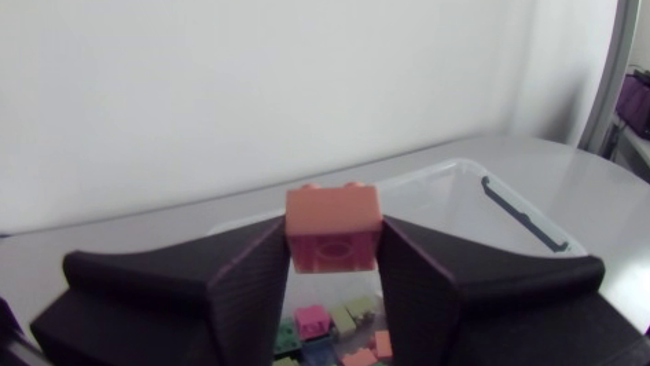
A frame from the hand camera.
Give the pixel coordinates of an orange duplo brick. (334, 230)
